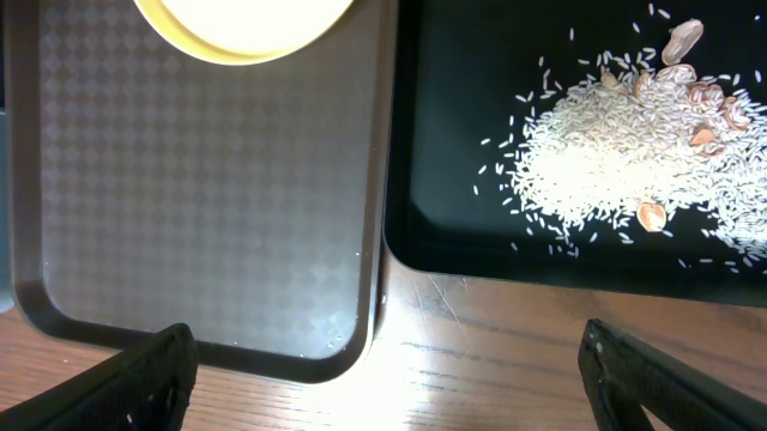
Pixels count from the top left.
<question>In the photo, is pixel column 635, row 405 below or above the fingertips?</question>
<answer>below</answer>
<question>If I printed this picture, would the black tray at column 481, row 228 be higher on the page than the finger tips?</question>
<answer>yes</answer>
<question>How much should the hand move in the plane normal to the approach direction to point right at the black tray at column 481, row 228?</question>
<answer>right by 6.6 cm, down by 4.4 cm</answer>
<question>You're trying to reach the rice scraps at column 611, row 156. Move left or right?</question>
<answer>right</answer>
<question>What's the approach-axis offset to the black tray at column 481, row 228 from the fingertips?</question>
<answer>15.9 cm</answer>
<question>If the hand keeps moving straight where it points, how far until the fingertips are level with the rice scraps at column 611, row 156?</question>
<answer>15.9 cm</answer>
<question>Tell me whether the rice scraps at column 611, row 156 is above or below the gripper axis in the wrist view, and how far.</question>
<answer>up by 0.5 cm</answer>
